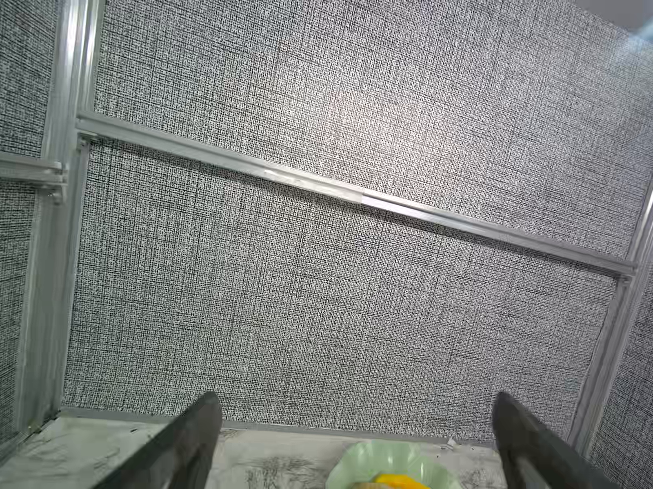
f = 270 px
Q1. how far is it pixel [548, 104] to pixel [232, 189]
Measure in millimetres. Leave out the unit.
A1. 662

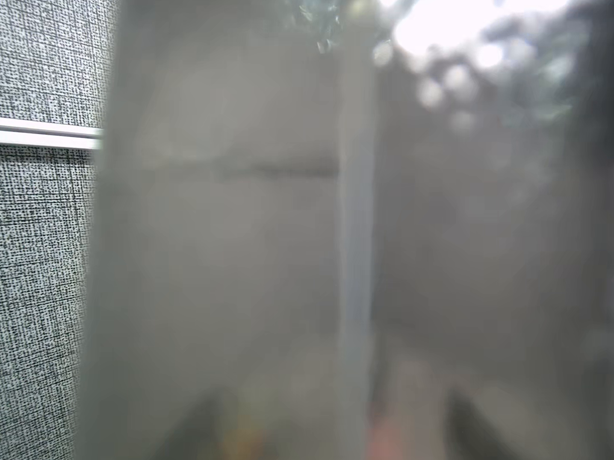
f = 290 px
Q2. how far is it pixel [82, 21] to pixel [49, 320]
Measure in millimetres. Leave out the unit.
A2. 404

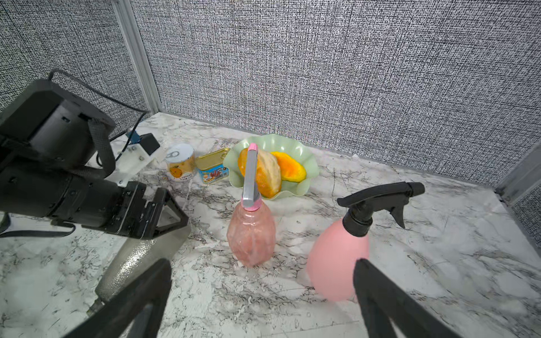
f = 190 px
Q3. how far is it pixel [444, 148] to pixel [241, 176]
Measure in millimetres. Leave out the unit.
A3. 534

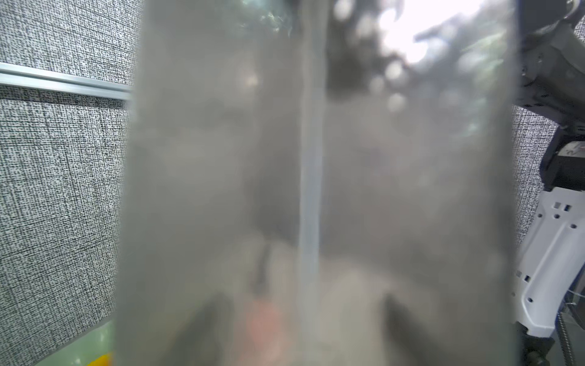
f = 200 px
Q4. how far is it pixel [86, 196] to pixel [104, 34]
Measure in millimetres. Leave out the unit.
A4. 309

